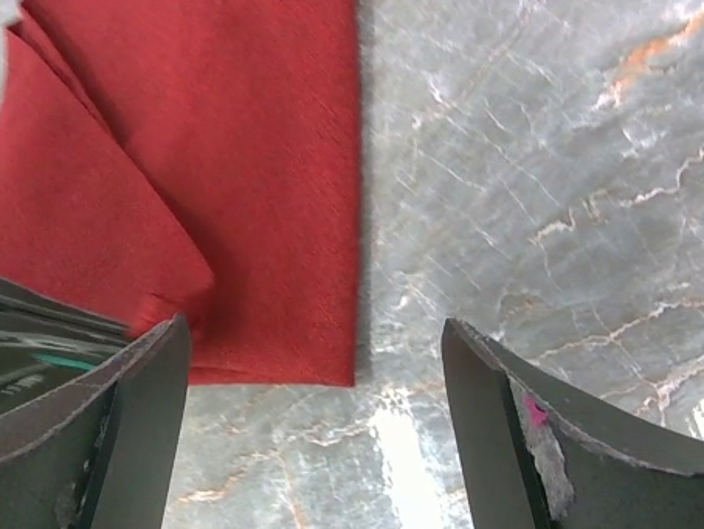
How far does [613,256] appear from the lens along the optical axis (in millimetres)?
208

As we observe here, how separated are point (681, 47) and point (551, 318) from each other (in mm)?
102

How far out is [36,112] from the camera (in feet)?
1.09

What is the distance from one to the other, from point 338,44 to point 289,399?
152 millimetres

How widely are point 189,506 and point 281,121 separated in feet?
0.57

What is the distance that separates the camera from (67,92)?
326mm

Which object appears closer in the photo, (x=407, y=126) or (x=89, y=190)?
(x=407, y=126)

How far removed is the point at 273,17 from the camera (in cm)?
27.7

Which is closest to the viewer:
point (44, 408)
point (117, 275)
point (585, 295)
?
point (44, 408)

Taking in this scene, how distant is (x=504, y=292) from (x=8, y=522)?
184 millimetres

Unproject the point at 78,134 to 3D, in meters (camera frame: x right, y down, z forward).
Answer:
(-0.149, -0.071, 0.320)

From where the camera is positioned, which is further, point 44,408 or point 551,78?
point 551,78

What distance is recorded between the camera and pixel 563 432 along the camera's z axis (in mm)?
84

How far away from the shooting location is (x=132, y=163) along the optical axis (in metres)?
0.30

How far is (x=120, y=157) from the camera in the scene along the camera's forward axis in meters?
0.31

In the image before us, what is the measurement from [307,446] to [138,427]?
0.15 metres

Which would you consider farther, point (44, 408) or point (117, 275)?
point (117, 275)

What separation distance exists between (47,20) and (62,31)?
18mm

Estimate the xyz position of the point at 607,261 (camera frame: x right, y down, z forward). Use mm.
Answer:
(86, -1, 209)

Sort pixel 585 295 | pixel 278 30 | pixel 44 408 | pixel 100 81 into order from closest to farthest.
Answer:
pixel 44 408, pixel 585 295, pixel 278 30, pixel 100 81

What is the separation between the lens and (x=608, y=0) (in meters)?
0.22

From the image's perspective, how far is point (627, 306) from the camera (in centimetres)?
20.4

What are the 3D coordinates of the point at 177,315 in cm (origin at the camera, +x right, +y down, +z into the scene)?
(-7.9, 2.3, 27.0)
